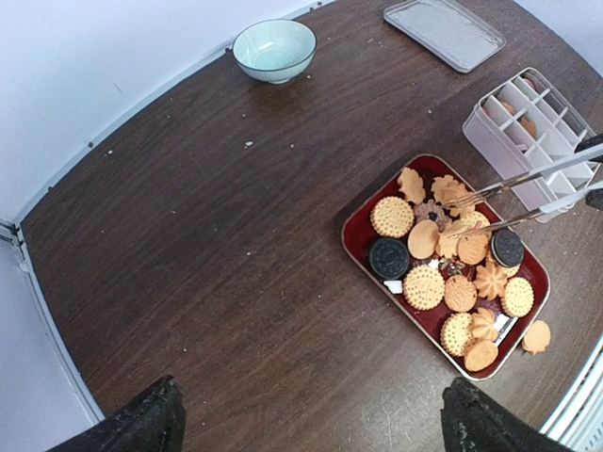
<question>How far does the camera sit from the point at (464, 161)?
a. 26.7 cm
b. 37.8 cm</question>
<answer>b</answer>
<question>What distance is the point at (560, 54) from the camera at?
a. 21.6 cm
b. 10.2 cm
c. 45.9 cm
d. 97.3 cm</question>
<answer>c</answer>
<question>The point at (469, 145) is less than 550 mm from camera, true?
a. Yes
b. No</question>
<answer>a</answer>
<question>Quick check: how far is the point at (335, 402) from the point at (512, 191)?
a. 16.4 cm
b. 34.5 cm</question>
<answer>b</answer>
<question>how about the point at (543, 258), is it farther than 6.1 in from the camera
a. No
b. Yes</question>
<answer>b</answer>
